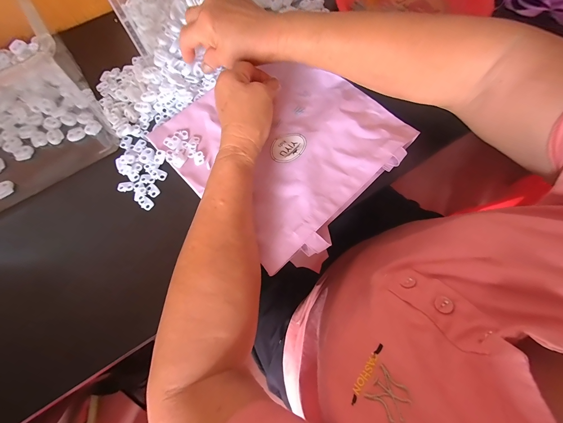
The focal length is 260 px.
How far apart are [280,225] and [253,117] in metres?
0.12

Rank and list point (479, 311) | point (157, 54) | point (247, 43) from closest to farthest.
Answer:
point (479, 311) < point (247, 43) < point (157, 54)

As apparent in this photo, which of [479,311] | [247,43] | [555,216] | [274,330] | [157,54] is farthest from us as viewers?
[274,330]

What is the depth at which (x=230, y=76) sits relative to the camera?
26.7cm

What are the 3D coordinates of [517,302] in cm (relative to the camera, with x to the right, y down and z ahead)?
(16.2, 6.2, 17.7)

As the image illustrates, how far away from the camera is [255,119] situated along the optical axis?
268 mm

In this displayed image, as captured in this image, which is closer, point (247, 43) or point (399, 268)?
point (399, 268)

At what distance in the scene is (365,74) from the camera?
0.29 m

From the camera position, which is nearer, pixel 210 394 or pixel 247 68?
pixel 210 394

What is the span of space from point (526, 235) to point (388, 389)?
15.5 centimetres

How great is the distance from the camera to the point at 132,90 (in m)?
0.36

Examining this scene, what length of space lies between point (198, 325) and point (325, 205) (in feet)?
0.58

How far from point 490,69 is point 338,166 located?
0.542ft

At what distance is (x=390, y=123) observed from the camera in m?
0.34

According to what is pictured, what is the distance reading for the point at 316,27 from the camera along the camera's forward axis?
27.7 cm

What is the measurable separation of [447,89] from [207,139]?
0.29 meters

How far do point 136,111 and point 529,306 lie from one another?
0.46 m

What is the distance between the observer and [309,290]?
445mm

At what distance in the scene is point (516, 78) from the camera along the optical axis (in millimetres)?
228

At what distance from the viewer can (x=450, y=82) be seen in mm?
263

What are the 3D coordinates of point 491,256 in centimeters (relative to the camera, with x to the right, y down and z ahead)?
(16.5, 3.5, 20.2)

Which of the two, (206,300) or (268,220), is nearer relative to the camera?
(206,300)

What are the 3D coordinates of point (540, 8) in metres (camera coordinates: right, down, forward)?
(0.413, -0.323, 0.411)
